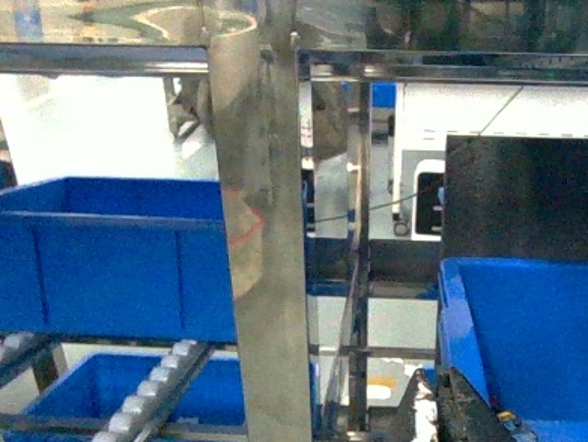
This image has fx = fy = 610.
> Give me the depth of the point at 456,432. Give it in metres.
0.079m
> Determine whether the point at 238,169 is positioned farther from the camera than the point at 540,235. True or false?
false
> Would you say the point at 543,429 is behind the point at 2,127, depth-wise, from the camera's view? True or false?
false
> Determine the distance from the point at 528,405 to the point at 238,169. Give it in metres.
0.432m
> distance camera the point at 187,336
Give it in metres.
0.797m
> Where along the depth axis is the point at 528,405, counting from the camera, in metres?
0.555m
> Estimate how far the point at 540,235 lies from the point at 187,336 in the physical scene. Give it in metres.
0.469m
